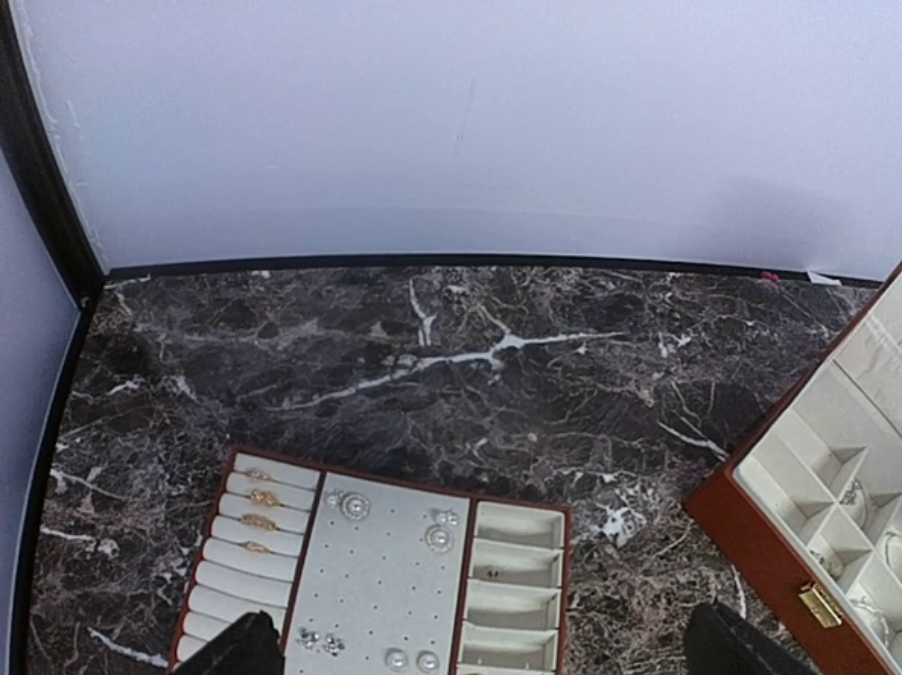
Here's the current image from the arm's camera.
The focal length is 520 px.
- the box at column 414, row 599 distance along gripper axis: 128 mm
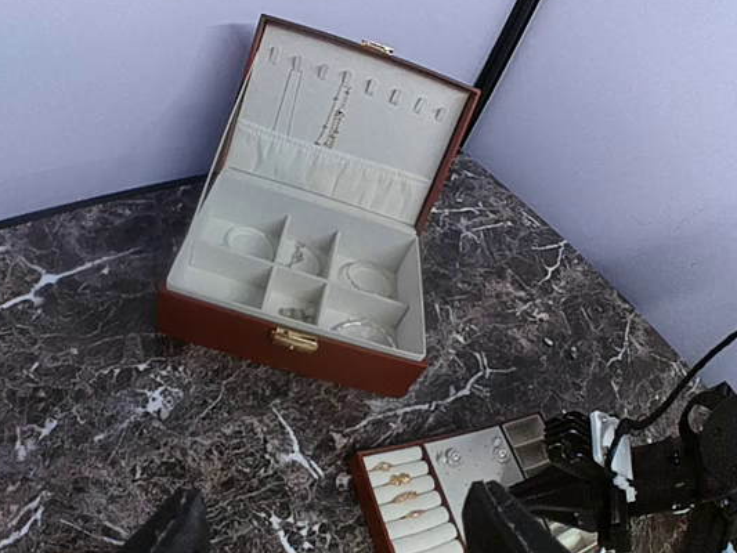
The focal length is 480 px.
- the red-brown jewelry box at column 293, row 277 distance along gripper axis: 341 mm
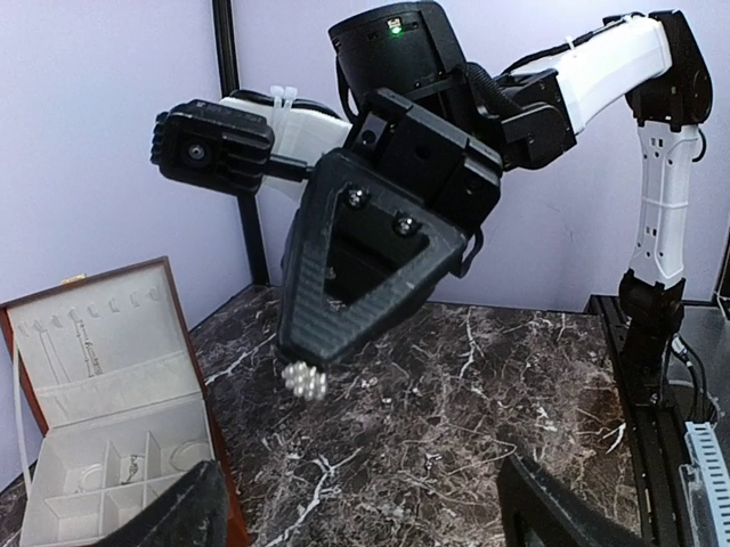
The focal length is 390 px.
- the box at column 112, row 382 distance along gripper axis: 243 mm
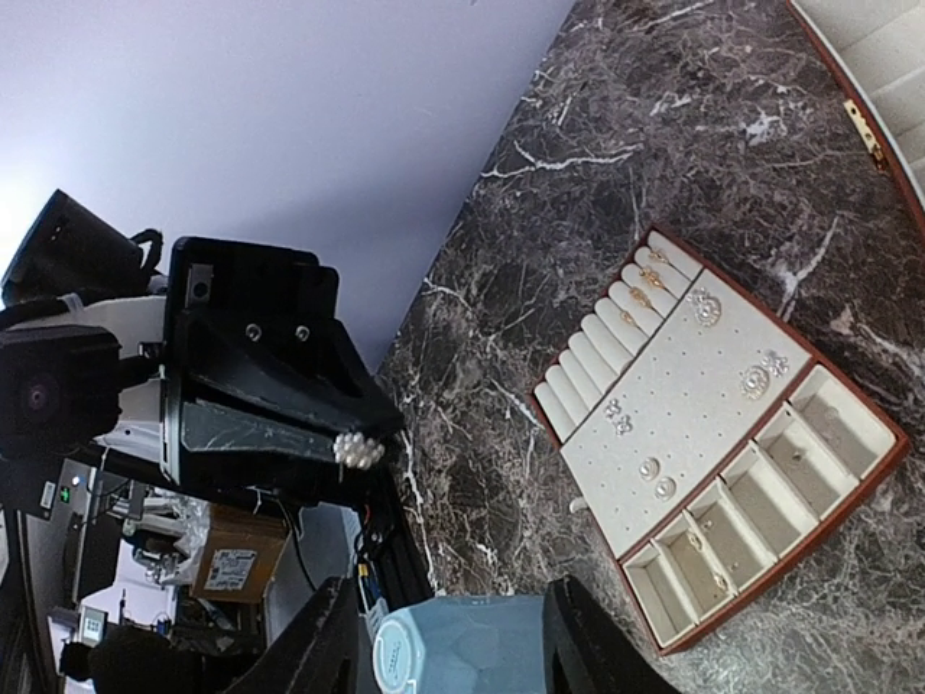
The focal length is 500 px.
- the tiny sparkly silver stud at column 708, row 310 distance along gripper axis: 166 mm
